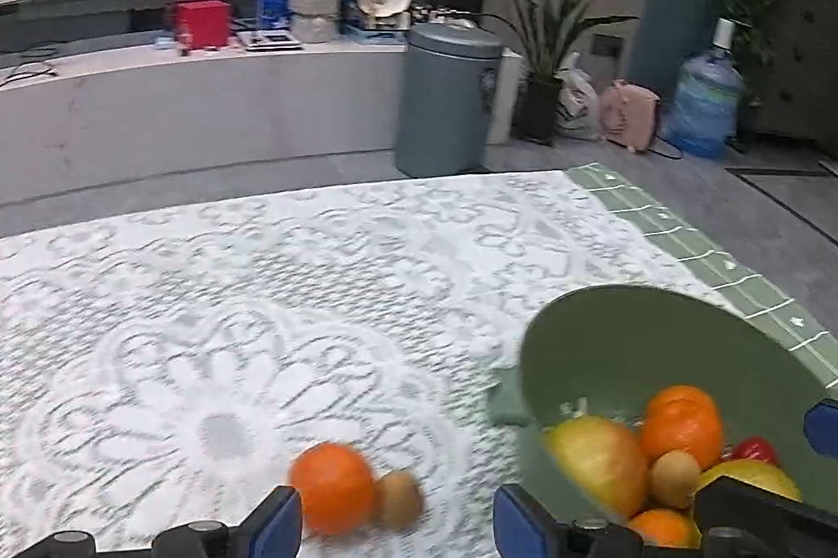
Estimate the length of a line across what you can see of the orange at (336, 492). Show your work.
True span: about 4.2 cm
Edges: (319, 445), (350, 530)
Apparent span = sqrt((350 - 319)^2 + (530 - 445)^2) = 90 px
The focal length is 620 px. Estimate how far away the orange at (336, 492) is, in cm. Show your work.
Distance from the camera = focal length * true span / apparent span = 620 * 4.2 / 90 = 28.9 cm
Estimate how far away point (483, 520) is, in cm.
30.8
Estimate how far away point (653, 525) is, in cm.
25.9
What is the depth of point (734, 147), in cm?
236.3
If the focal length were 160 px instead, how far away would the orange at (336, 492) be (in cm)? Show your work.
Distance from the camera = focal length * true span / apparent span = 160 * 4.2 / 90 = 7.5 cm
